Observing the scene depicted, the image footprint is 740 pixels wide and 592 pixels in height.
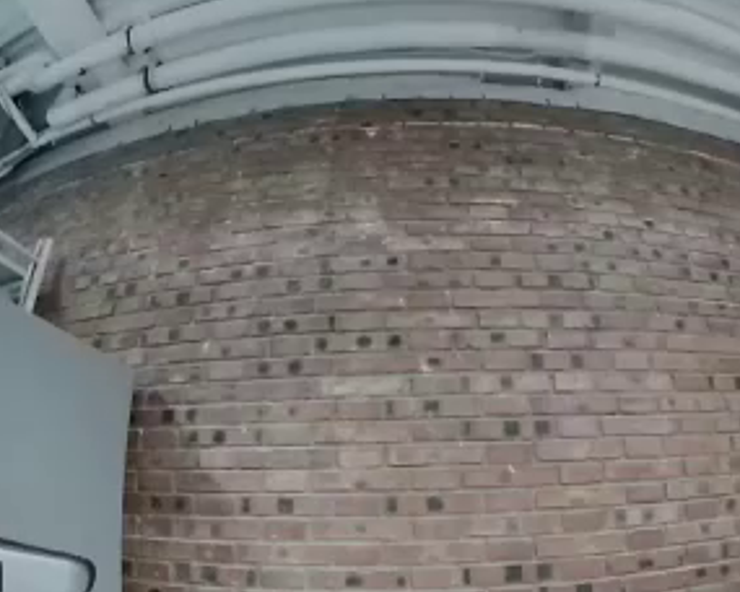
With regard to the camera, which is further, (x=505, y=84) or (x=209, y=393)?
(x=505, y=84)

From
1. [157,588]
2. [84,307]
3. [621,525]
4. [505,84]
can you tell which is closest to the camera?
[621,525]

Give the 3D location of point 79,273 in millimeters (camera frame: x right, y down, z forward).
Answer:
(-1055, -143, 1326)

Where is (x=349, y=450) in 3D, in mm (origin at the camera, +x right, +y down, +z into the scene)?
(-56, 368, 894)

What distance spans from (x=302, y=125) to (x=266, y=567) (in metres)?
1.46

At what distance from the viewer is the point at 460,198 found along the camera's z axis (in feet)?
4.05

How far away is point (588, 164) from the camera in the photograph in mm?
1277

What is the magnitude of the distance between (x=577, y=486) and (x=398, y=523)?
452 millimetres

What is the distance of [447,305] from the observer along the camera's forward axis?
1.06 m

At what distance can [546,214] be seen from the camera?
1179mm

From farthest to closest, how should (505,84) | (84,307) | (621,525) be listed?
(505,84), (84,307), (621,525)

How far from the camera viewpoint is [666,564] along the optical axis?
25.23 inches

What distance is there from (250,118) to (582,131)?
1.24 metres

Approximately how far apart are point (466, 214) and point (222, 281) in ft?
2.47

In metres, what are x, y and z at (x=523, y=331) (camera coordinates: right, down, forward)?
(0.403, 0.078, 0.995)

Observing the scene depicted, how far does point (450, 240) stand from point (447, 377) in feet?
1.38

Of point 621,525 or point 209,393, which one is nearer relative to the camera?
point 621,525

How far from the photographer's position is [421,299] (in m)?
1.07

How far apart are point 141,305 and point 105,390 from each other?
1.240ft

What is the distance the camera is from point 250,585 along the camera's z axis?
752 millimetres

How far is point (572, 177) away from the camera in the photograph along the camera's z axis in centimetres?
125.0

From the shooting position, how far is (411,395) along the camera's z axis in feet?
3.10
